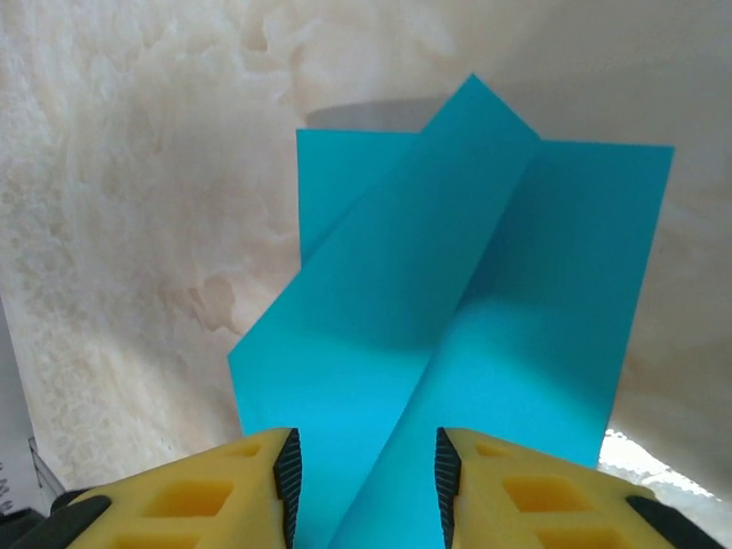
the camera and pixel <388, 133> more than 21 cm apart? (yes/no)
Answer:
No
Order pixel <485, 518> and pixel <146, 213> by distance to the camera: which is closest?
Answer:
Pixel <485, 518>
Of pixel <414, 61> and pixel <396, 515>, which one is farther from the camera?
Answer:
Pixel <396, 515>
